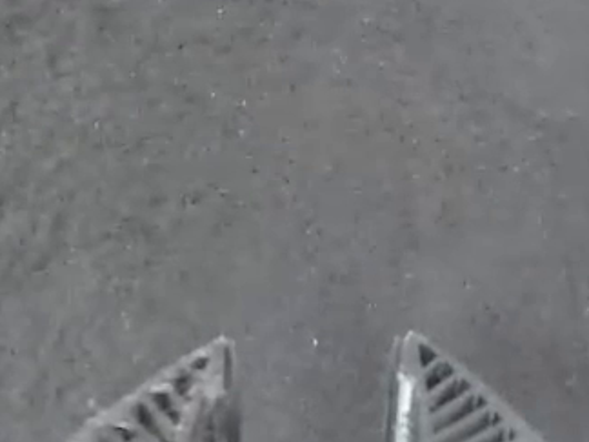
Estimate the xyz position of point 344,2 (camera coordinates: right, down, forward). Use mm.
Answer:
(12, -52, 198)

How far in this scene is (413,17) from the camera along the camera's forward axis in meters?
0.20

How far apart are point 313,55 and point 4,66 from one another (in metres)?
0.07

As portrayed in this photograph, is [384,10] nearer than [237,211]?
No

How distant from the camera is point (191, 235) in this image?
0.17m

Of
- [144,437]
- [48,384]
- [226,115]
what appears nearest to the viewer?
[144,437]

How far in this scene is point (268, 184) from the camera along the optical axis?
17.9 cm

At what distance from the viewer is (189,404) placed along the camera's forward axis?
11.5 cm

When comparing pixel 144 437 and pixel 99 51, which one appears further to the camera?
pixel 99 51

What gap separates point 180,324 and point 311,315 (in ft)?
0.09

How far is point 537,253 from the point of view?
17.8 centimetres

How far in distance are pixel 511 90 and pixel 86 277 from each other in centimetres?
10.5

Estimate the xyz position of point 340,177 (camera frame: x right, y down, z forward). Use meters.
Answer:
(0.010, -0.010, 0.181)

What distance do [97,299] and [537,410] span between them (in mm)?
92

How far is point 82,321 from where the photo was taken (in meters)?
0.17

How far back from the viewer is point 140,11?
0.633 ft

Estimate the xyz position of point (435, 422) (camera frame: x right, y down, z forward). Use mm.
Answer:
(20, 28, 114)

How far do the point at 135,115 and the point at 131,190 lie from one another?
0.02 metres

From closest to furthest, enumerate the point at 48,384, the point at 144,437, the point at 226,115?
the point at 144,437 → the point at 48,384 → the point at 226,115

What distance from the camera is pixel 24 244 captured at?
171mm

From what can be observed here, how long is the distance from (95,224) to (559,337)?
0.327 ft

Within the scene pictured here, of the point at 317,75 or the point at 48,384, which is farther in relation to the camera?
the point at 317,75

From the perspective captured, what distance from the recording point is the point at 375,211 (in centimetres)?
17.9
